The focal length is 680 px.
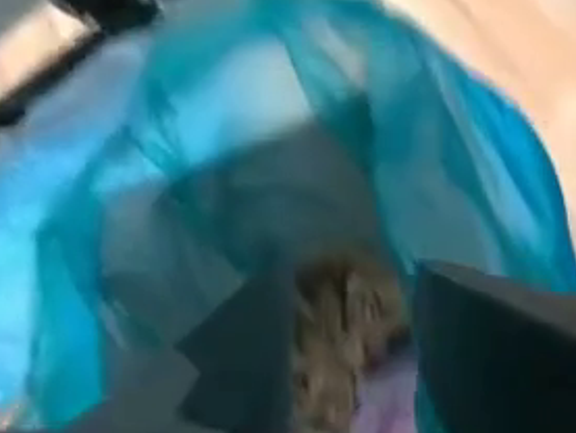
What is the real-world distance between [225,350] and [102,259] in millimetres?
250

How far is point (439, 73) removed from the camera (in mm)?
285

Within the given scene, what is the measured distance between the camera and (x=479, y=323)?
85mm

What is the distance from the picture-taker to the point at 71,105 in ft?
2.085

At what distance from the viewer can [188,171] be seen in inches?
13.06

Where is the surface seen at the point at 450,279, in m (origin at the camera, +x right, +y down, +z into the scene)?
(0.022, 0.009, 0.093)

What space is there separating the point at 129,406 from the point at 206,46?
282mm

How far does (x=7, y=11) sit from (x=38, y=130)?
175.5 centimetres

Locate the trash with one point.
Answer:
[335, 311]

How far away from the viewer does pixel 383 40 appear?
29.3 centimetres

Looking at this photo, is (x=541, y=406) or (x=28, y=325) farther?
(x=28, y=325)

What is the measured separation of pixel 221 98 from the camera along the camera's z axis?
32.7cm

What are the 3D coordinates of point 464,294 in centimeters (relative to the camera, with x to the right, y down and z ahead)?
(2.3, 1.0, 8.9)

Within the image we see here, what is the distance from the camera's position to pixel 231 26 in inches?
12.69

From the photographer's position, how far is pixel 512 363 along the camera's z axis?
7.8cm

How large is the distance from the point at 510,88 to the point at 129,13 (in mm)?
380
